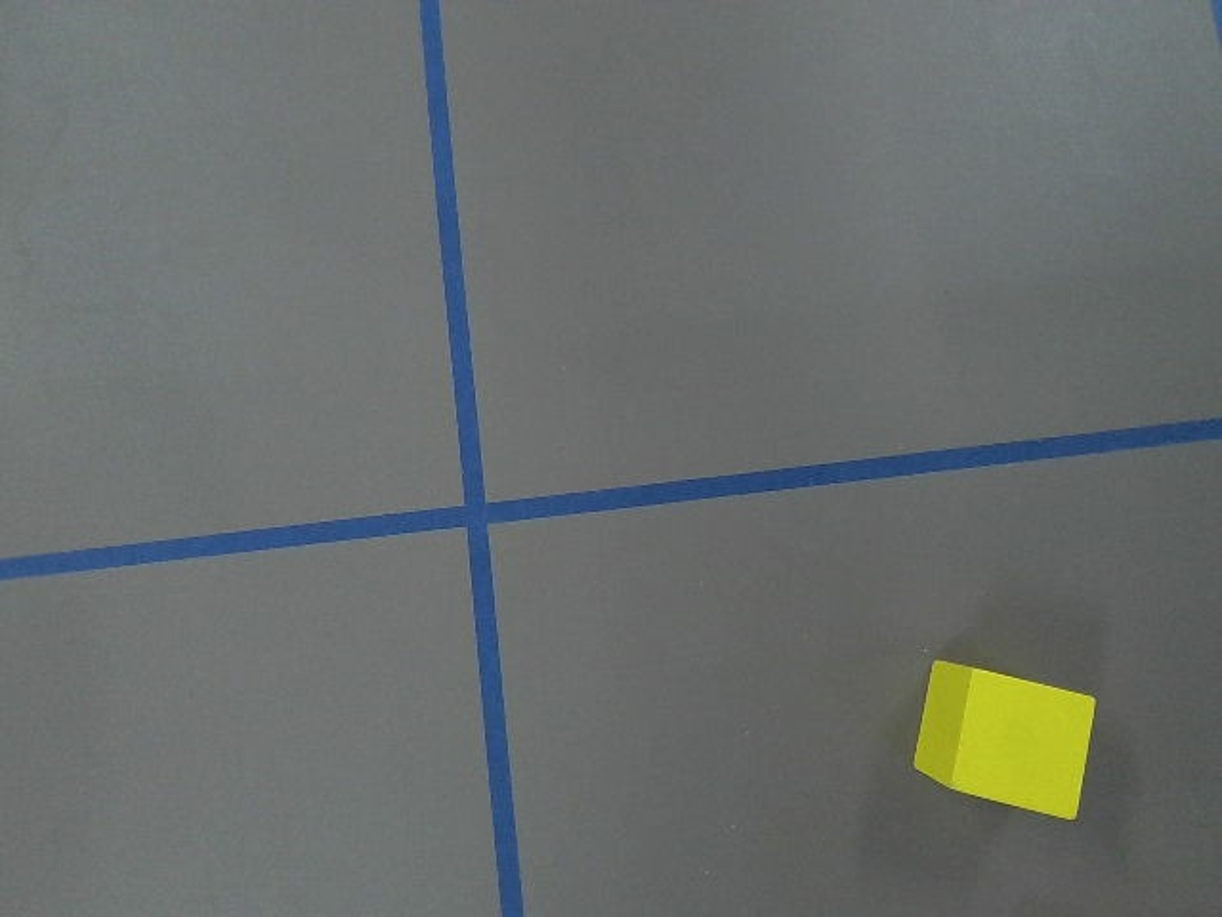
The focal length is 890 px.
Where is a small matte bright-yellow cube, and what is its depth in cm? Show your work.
Pixel: (1003, 736)
Edges: (990, 798), (1019, 679)
Size in the image = sqrt((1019 - 990)**2 + (798 - 679)**2) = 122 px
True size ~ 4.9 cm
Distance from the camera = focal length * true size / size in the image = 890 * 4.9 / 122 = 35.7 cm
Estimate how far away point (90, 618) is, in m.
0.420
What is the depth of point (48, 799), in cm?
41.0
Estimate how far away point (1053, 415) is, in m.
0.421
